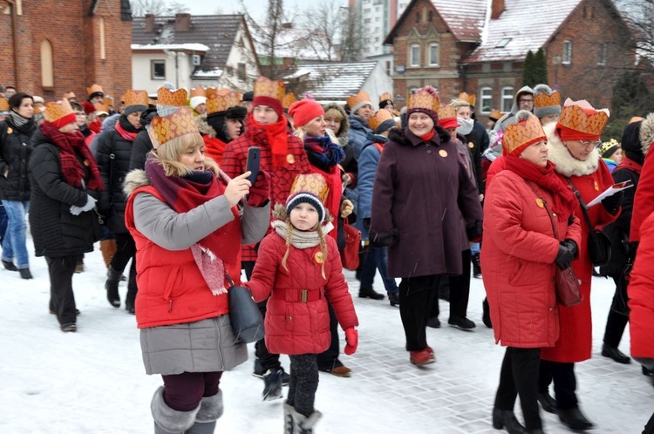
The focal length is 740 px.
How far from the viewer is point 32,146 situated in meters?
6.96

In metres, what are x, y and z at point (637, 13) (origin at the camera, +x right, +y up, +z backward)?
(12.43, 8.14, -29.73)

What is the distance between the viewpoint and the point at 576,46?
1941 inches

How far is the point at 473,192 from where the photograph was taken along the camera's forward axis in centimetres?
642

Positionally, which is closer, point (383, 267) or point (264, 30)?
point (383, 267)

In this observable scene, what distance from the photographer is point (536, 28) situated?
5044 cm

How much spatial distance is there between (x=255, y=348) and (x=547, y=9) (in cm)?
5026

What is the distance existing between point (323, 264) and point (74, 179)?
10.9 ft

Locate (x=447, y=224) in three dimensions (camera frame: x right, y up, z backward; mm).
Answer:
(997, -61, -6137)

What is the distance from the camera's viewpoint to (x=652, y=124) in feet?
17.8

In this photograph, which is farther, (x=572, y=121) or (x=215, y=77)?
(x=215, y=77)

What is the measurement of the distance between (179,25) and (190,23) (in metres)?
0.87

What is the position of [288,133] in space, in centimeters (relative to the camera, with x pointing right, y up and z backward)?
(-29, 62, -556)

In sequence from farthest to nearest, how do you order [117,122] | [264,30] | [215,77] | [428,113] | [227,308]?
[215,77], [264,30], [117,122], [428,113], [227,308]

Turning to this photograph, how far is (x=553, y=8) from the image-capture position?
50.8 metres

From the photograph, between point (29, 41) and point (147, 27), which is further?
point (147, 27)

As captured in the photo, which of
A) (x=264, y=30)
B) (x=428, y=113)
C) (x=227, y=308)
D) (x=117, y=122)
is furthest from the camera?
(x=264, y=30)

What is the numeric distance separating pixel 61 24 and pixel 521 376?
102ft

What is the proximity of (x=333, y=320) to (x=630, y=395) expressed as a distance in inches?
90.8

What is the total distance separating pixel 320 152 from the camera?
5.72 meters

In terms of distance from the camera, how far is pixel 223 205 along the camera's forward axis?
3467mm

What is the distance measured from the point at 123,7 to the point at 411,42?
28634 mm

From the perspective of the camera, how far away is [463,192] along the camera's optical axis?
641 cm
